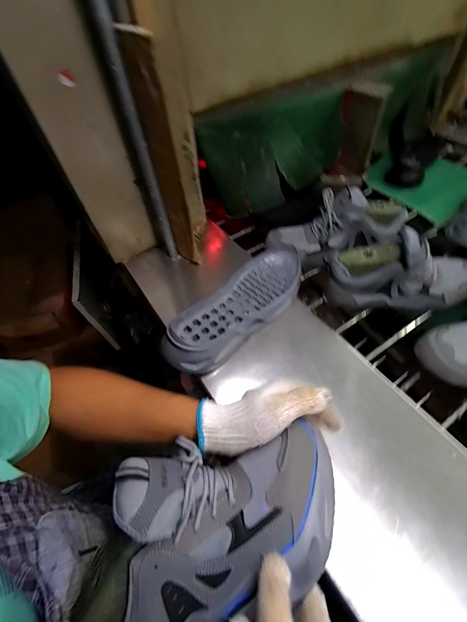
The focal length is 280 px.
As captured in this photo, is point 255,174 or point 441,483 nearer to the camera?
point 441,483

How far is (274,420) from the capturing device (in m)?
0.281

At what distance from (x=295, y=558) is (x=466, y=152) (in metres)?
1.159

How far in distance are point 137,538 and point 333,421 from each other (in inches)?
8.95

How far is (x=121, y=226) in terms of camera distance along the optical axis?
0.584 meters

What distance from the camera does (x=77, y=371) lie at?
0.348 m

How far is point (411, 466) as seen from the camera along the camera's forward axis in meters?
0.364

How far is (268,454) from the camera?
11.36 inches

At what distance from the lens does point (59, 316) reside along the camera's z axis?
90.8 cm

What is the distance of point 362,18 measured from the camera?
685mm

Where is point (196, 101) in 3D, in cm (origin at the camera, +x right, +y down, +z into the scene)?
(-7.1, -40.6, 53.6)

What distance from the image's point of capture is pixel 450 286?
1.646 feet

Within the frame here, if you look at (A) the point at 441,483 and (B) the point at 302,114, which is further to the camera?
(B) the point at 302,114

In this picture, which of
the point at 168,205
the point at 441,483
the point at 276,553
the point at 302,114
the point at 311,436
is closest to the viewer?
the point at 276,553

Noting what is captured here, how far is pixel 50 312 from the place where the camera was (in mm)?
890

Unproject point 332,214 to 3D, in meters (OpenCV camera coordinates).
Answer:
(0.197, -0.193, 0.552)

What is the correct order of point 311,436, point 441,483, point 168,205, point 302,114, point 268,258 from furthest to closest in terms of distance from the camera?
point 302,114
point 268,258
point 168,205
point 441,483
point 311,436

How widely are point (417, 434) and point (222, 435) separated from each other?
0.938 feet

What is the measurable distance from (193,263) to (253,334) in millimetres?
215

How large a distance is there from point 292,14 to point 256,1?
5.43 inches

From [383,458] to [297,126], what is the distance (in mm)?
679

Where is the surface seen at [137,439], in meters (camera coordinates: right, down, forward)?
(-0.114, 0.152, 0.327)

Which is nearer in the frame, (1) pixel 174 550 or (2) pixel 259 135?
(1) pixel 174 550
